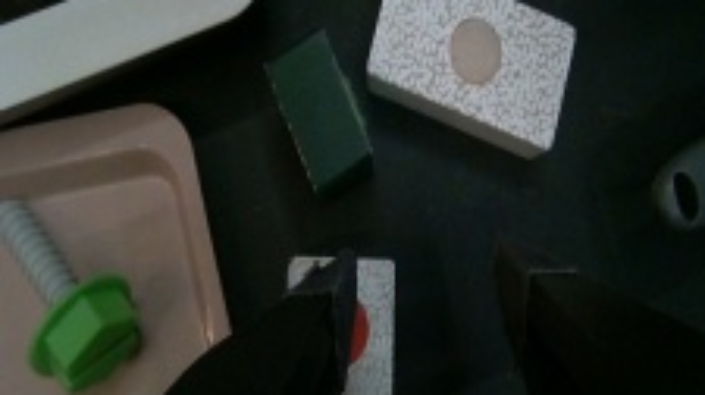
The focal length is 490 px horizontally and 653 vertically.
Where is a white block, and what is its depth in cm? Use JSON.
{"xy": [459, 51], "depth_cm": 18.8}
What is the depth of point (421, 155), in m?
0.20
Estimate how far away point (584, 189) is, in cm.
20.4
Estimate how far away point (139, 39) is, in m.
0.17
